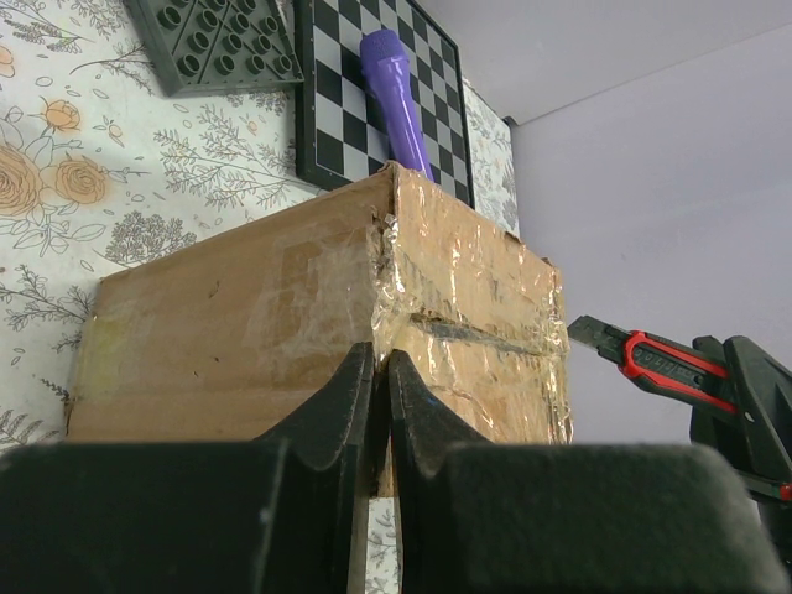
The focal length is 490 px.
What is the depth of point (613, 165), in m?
0.817
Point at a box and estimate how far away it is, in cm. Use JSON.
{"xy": [210, 339], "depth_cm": 18.9}
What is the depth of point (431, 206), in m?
0.177
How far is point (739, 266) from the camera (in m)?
0.689
